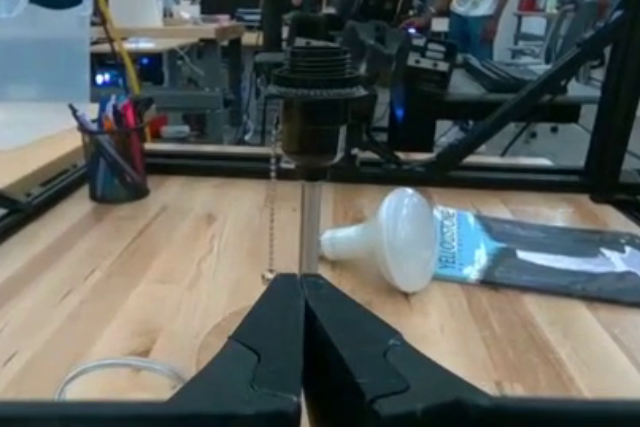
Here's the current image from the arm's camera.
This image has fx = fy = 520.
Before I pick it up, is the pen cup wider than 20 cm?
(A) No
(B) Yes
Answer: A
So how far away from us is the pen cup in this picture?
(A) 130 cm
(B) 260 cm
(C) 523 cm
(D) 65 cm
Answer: D
